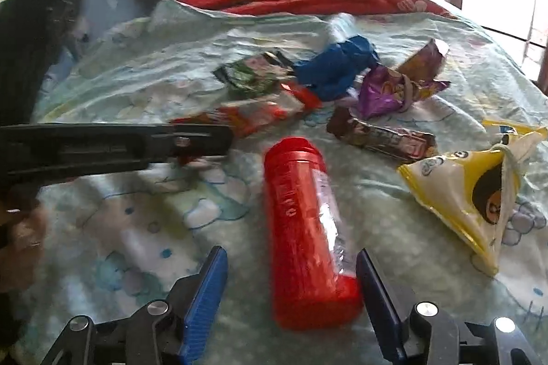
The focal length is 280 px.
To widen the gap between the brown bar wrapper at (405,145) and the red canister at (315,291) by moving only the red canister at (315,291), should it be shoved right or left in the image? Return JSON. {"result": "left"}
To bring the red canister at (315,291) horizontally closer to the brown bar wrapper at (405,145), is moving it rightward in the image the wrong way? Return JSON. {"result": "no"}
